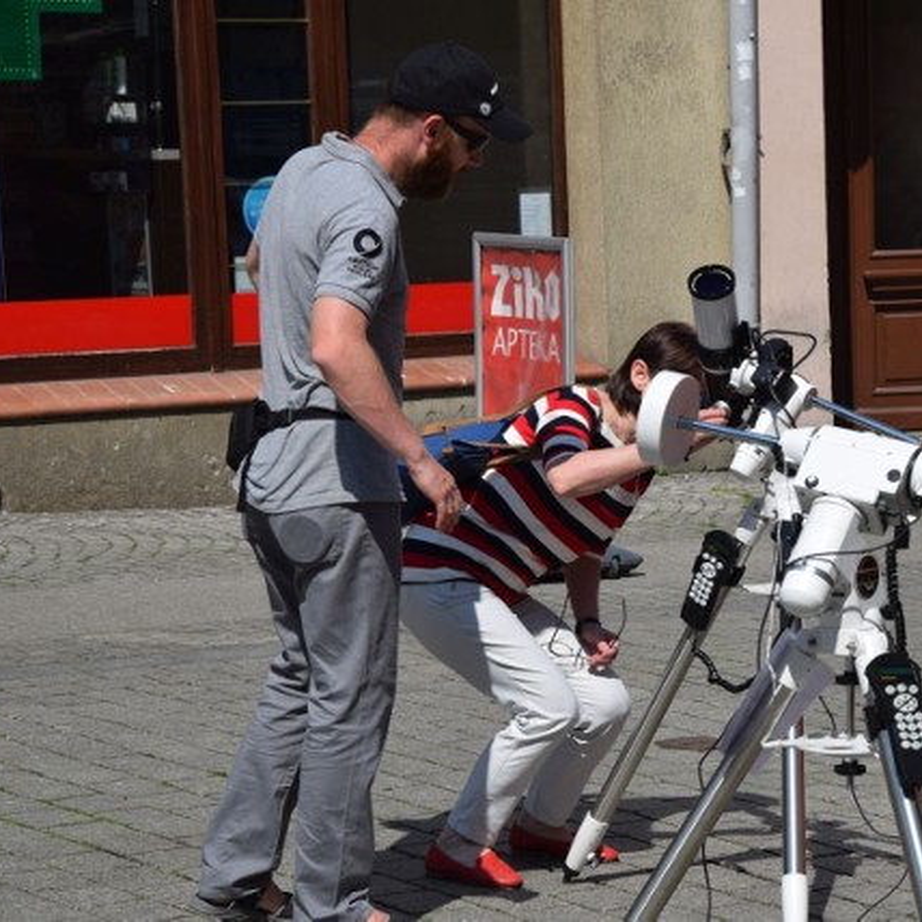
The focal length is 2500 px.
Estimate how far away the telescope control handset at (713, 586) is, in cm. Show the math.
Endpoints: (731, 534), (693, 630)
True size ~ 22.4 cm
Size in the image = sqrt((731 - 693)**2 + (630 - 534)**2) = 103 px
Distance = focal length * true size / size in the image = 2500 * 22.4 / 103 = 543.7 cm
